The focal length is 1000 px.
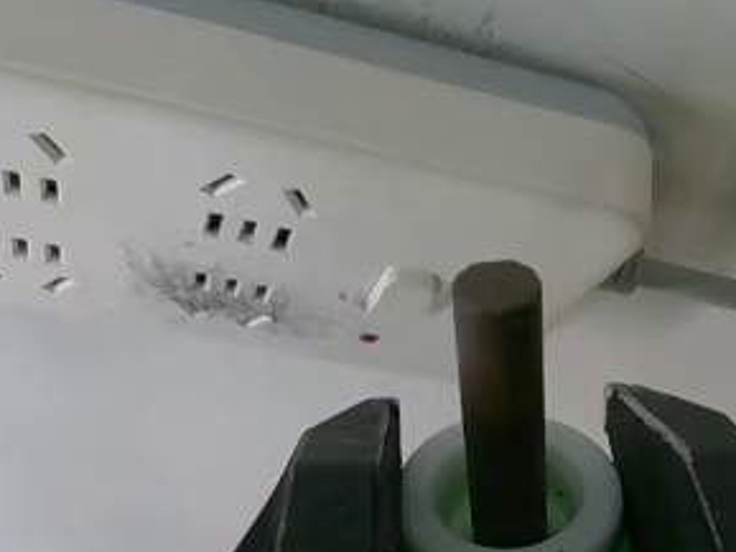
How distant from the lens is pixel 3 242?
188 millimetres

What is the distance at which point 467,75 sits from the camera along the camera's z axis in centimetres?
16.5

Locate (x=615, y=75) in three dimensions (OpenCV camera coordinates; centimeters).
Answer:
(4.4, -3.5, 17.3)

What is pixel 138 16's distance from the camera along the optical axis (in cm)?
15.2

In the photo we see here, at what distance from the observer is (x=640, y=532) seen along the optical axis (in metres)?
0.087

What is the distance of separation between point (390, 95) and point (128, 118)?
40 mm

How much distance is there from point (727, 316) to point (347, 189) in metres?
0.125

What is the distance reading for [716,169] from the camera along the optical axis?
0.631ft

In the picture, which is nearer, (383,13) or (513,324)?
(513,324)

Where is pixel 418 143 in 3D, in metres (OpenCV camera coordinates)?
(0.008, -0.021, 0.158)

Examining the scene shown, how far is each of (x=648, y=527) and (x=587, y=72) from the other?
10.7 cm

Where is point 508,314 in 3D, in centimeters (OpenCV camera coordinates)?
(1.1, 0.3, 7.7)

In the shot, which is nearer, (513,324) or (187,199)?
(513,324)

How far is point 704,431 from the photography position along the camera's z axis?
84mm

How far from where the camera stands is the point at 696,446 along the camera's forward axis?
8.1cm

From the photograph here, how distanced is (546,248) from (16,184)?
3.59 inches

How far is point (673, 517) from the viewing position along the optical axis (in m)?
0.079

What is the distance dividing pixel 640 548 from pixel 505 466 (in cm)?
1.6

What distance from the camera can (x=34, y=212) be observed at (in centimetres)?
17.8

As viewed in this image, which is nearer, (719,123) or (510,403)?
(510,403)
